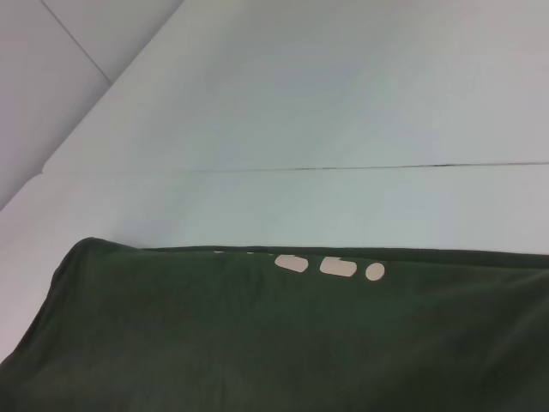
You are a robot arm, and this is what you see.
Please report how much more distance separates the camera from the surface at column 141, row 74 than from the shirt located at column 283, row 343. Reply in plain English.
=> From the viewpoint, the surface at column 141, row 74 is farther than the shirt located at column 283, row 343 by approximately 23.6 inches.
How much more remote from the camera is the surface at column 485, row 82 than the surface at column 304, row 275? Reply in plain English.
=> The distance from the camera to the surface at column 485, row 82 exceeds that to the surface at column 304, row 275 by 3.3 inches.
Guess how far the surface at column 354, row 237 is from the lens. Reply in plain English.
=> In this image, the depth of the surface at column 354, row 237 is roughly 16.1 inches.
Of the two, the surface at column 19, row 169 and the surface at column 472, row 296, which one is farther back? Reply in plain English.
=> Out of the surface at column 19, row 169 and the surface at column 472, row 296, the one further from the camera is the surface at column 19, row 169.
Is the surface at column 226, row 375 less than 19 inches from the camera?
=> yes
How far is it from the surface at column 19, row 169 over to the surface at column 485, row 82? Reply in plain English.
=> Between the surface at column 19, row 169 and the surface at column 485, row 82, the distance is 29.7 inches.
dist the shirt located at column 283, row 343 to the surface at column 354, row 237? Reply in plain English.
=> A straight line from the shirt located at column 283, row 343 to the surface at column 354, row 237 would be 4.4 inches long.
